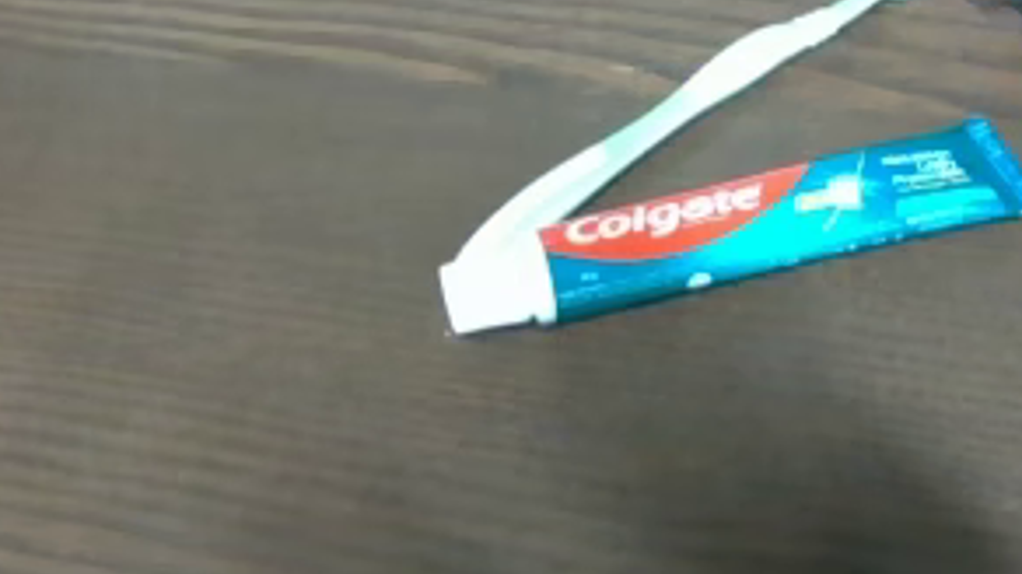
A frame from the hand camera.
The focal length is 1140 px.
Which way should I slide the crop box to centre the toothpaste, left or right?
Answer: right
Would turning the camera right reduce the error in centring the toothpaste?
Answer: yes
